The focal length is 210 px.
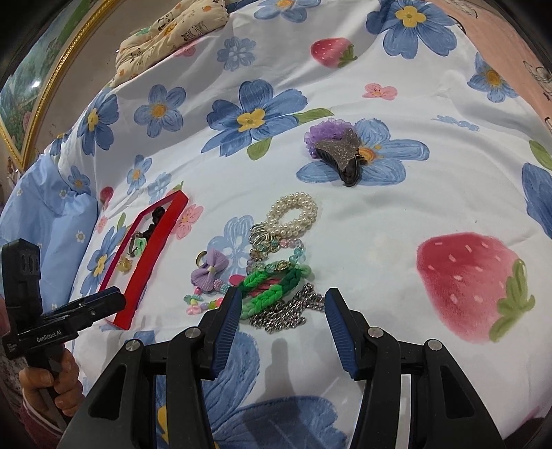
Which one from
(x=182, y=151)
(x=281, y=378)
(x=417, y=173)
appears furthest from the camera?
(x=182, y=151)

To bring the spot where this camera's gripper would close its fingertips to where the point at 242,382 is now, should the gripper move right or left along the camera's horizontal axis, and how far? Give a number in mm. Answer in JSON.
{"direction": "left", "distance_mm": 30}

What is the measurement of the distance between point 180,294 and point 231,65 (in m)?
0.56

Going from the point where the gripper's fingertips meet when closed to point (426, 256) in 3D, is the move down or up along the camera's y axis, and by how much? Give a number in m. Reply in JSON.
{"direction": "up", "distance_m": 0.021}

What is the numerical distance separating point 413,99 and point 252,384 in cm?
51.7

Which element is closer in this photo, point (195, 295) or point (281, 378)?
point (281, 378)

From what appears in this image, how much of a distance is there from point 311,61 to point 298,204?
0.44 metres

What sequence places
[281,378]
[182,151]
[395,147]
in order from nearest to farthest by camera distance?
[281,378] → [395,147] → [182,151]

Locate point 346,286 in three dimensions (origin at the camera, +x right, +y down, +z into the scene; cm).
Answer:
(5.3, 4.0, 16.4)

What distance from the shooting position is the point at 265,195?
28.6 centimetres

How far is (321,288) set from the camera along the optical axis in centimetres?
17.4

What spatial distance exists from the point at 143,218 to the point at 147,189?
0.11 metres

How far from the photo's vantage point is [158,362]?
0.205 feet

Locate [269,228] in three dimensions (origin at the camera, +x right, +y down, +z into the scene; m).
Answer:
(-0.012, -0.010, 0.238)

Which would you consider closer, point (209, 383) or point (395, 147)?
point (209, 383)

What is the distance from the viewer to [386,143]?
25.1 centimetres

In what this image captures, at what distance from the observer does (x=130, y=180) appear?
581 millimetres

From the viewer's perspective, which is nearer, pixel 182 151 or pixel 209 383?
pixel 209 383

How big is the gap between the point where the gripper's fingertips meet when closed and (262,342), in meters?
0.06

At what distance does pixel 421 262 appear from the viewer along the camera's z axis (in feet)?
0.46

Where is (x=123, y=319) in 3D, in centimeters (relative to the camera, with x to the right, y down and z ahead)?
(-24.1, 12.6, 24.3)

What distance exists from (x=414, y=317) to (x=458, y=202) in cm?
13.0

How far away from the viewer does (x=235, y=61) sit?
41.3 centimetres

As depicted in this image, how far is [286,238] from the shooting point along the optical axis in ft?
0.74

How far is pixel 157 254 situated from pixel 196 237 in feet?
0.31

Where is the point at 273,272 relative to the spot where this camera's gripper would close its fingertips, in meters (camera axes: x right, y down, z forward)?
(-0.008, -0.005, 0.059)

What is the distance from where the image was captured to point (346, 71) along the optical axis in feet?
1.26
